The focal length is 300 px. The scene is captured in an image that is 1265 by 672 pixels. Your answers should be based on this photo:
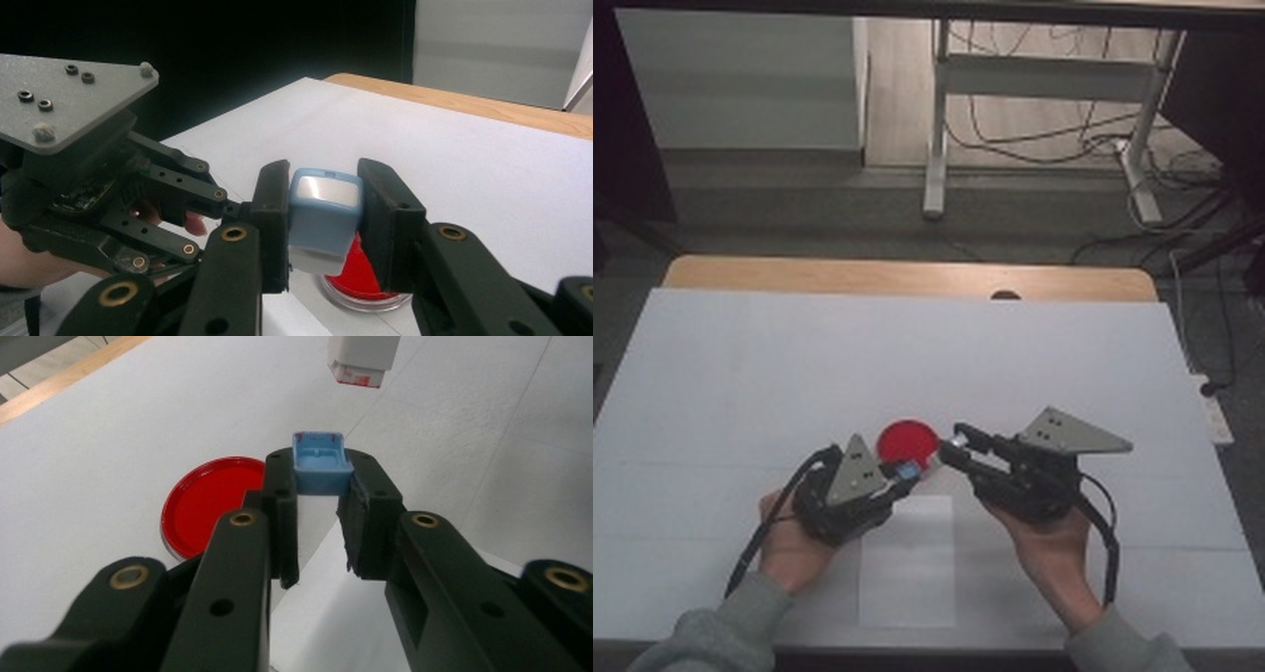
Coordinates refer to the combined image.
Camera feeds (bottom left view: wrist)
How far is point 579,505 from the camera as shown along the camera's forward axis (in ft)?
0.555

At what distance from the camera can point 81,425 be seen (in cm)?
27.5

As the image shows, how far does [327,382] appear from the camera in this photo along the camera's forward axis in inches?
10.49

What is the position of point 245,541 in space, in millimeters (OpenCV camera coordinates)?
(-11, 8, 68)

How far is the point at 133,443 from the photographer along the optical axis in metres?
0.250

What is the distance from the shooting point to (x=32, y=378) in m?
1.637

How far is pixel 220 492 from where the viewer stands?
0.623 ft

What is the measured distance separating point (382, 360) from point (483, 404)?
0.609 feet

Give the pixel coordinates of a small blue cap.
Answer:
(321,462)

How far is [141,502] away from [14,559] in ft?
0.276

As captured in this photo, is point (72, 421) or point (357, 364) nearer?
point (357, 364)

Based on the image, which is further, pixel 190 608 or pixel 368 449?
pixel 368 449

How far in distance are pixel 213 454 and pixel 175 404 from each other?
0.085m

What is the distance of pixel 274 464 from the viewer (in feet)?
0.334

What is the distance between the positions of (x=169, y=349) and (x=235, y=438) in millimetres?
189

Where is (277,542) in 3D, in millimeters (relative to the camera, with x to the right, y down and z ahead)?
(-5, 10, 83)

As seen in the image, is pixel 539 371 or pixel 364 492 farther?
pixel 539 371

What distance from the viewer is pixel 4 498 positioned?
23.0 centimetres
